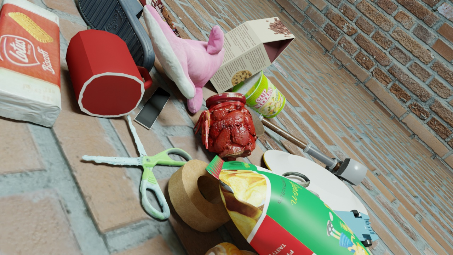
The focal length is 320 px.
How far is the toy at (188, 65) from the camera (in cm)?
58.6
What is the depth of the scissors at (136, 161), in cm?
43.2
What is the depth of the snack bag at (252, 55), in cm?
74.5
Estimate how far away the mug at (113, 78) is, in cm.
46.7
